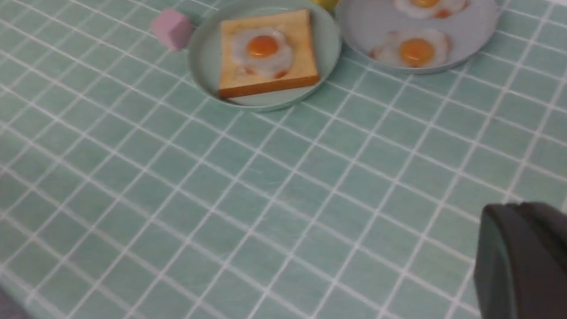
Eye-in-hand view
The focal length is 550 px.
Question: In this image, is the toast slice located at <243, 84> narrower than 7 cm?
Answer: No.

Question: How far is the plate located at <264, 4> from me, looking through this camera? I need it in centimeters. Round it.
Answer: About 72 cm.

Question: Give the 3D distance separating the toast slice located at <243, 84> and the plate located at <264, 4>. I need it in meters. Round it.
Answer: About 0.14 m.

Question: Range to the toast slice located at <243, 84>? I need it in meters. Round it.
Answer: About 0.63 m.

